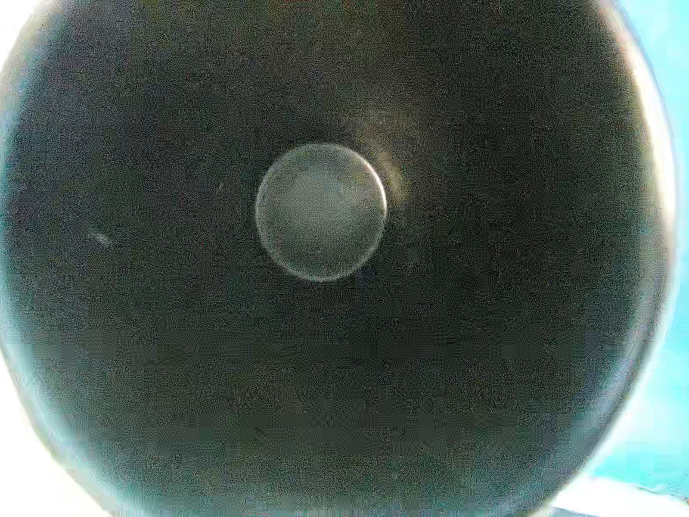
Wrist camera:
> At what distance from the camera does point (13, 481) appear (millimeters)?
151 mm
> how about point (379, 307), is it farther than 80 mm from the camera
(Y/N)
Y
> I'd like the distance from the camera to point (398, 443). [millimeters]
66 mm
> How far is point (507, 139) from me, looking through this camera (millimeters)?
69 mm
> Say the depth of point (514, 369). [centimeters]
6.8 cm
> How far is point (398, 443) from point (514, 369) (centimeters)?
2.9 cm
